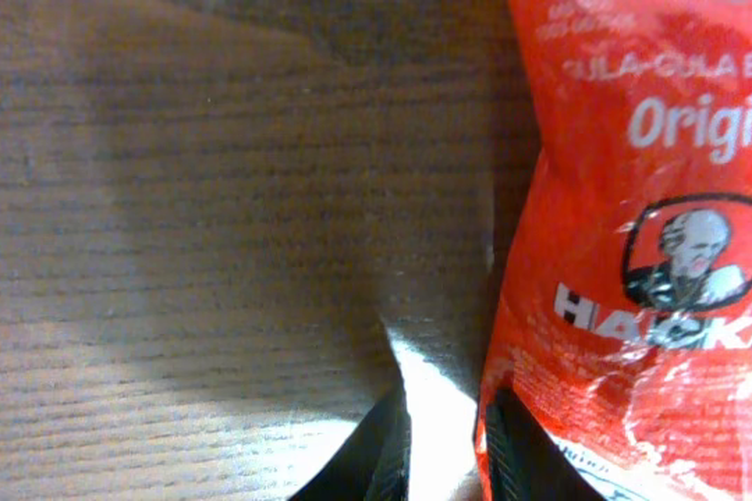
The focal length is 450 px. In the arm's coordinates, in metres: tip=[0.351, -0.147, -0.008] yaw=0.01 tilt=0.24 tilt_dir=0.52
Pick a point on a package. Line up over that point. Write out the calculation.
Package: pixel (687, 354)
Spot straight below the gripper: (438, 404)
Gap right in the picture ≈ 0.039 m
Gap up in the picture ≈ 0.022 m
Picture right, in the arm's axes = (cos(yaw), sin(yaw)) = (cos(0.01), sin(0.01)) = (1.000, 0.010)
Picture up, in the arm's axes = (-sin(yaw), cos(yaw)) = (-0.010, 1.000)
Move = gap right × picture right + gap up × picture up = 0.039 × (1.000, 0.010) + 0.022 × (-0.010, 1.000) = (0.039, 0.022) m
Goal = tip + move = (0.351, -0.147) + (0.039, 0.022) = (0.390, -0.125) m
Distance to move = √(0.039² + 0.022²) = 0.045 m
Lined up already (within 0.02 m)? 0.045 ≥ 0.02, so no
